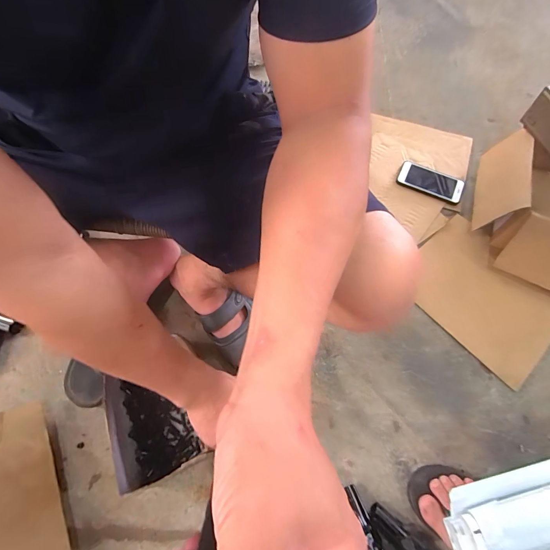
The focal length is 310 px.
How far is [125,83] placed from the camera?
265 mm

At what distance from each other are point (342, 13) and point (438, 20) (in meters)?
1.361

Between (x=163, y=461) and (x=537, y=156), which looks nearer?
(x=163, y=461)

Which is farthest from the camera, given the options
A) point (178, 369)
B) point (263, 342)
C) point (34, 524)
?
point (34, 524)

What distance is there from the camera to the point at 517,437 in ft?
1.834

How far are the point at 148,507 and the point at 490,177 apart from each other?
968 mm

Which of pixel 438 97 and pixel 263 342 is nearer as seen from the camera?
pixel 263 342

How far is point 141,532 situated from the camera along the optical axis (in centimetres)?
53.9

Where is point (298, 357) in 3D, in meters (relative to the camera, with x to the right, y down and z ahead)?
(0.015, 0.050, 0.198)

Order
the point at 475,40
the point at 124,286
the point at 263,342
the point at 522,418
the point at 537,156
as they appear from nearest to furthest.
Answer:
1. the point at 263,342
2. the point at 124,286
3. the point at 522,418
4. the point at 537,156
5. the point at 475,40

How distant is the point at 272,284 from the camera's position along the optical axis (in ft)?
0.749

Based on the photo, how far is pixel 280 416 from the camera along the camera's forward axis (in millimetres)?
175

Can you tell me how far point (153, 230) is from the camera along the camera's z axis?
524mm

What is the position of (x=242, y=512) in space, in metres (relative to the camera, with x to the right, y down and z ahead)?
(-0.014, 0.103, 0.147)

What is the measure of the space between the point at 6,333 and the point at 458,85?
55.41 inches

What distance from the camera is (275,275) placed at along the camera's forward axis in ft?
0.751

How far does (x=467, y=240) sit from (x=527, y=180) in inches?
6.65

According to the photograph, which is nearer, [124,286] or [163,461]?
[124,286]

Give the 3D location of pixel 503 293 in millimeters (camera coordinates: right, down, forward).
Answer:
(479, 35, 630)

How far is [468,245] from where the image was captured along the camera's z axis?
70.3cm

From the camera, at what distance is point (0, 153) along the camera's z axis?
0.242m

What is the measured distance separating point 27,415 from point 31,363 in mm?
111

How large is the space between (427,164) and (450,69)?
1.693 feet
